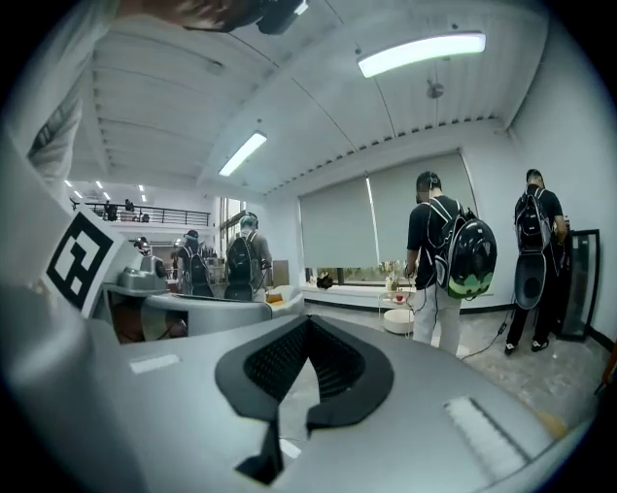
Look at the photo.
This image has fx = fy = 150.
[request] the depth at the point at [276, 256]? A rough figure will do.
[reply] 12 feet
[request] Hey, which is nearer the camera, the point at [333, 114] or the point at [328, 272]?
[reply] the point at [333, 114]
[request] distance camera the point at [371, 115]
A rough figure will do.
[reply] 5 feet
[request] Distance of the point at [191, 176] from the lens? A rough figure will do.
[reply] 8 feet
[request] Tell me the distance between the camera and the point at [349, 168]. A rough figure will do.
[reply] 8 feet
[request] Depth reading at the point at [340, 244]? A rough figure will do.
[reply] 9 feet
